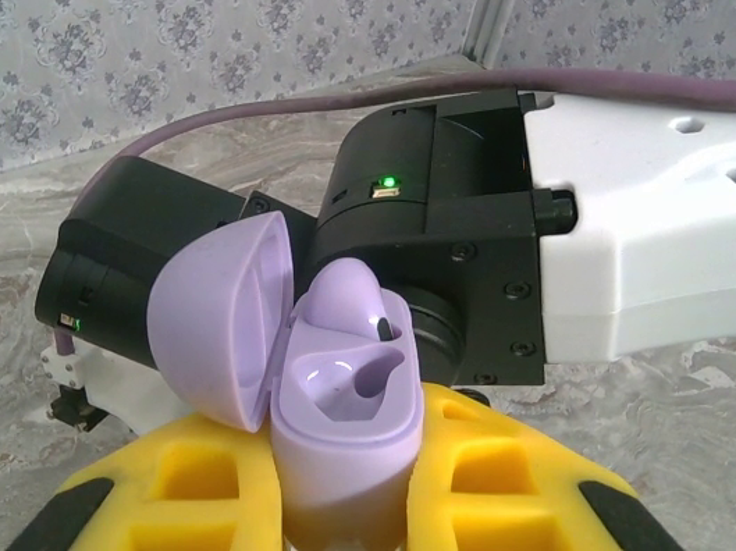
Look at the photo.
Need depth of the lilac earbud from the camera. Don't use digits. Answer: Three inches.
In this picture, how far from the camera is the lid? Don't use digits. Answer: Three inches.
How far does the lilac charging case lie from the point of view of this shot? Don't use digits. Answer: Three inches.
